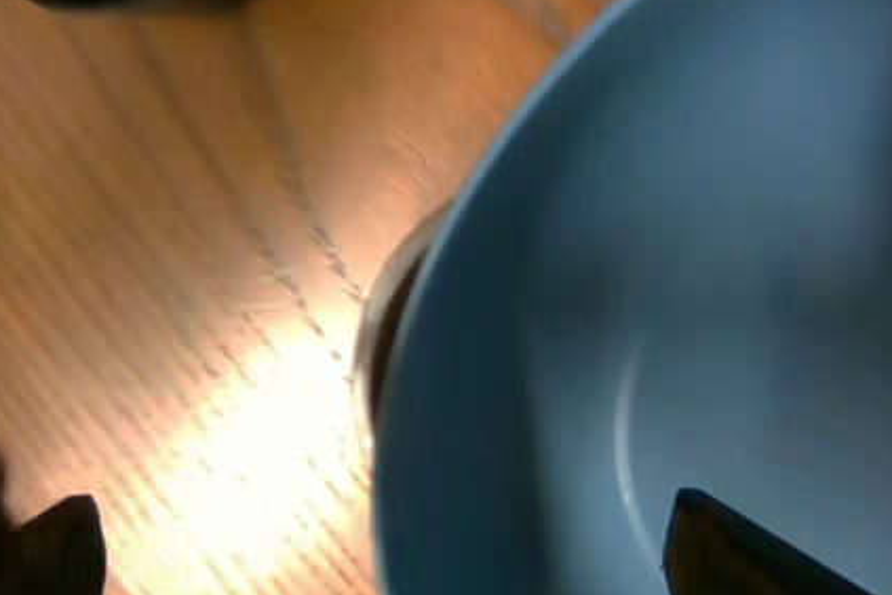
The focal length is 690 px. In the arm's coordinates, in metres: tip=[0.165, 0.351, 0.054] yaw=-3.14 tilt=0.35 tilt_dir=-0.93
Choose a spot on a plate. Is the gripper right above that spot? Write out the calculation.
Plate: at (770, 241)
Spot straight below the gripper: (405, 505)
Error right in the image ≈ 0.065 m
Error up in the image ≈ 0.041 m
Image right, in the arm's axes = (cos(yaw), sin(yaw)) = (cos(-3.14), sin(-3.14)) = (-1.000, -0.002)
Image up, in the arm's axes = (-sin(yaw), cos(yaw)) = (0.002, -1.000)
Move = error right * image right + error up * image up = 0.065 * (-1.000, -0.002) + 0.041 * (0.002, -1.000) = (-0.065, -0.041) m
Goal = tip + move = (0.165, 0.351) + (-0.065, -0.041) = (0.100, 0.310) m
Distance to move = sqrt((-0.065)^2 + (-0.041)^2) = 0.077 m
Lined up (within 0.02 m)? 0.077 >= 0.02, so no
